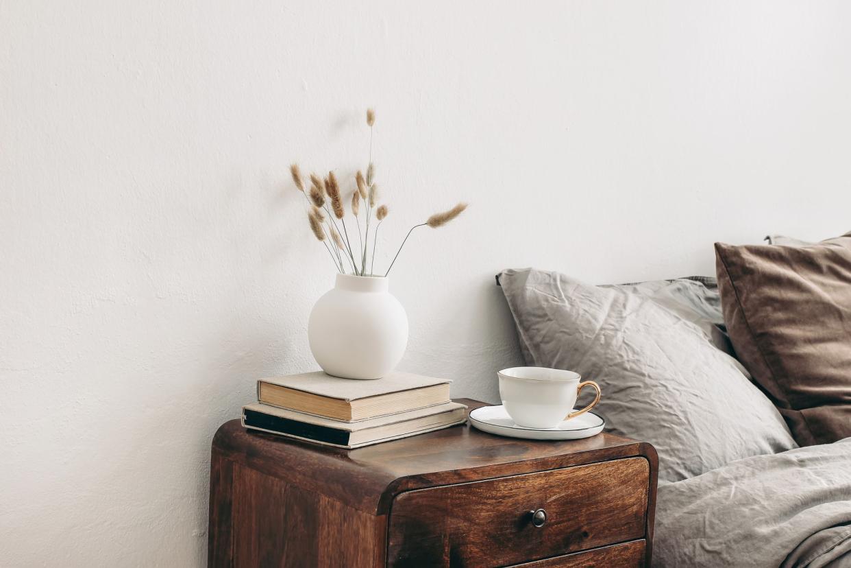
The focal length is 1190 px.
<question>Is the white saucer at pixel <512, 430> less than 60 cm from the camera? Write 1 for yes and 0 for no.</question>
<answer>0</answer>
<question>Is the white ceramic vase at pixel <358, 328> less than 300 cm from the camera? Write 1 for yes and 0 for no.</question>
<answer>1</answer>
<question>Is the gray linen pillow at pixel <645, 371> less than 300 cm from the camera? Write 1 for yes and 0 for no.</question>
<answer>1</answer>
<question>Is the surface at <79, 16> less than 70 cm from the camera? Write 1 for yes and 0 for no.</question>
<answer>0</answer>
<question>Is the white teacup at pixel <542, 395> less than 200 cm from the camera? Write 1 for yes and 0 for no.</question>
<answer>1</answer>
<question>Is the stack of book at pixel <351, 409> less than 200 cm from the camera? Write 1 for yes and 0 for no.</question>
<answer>1</answer>
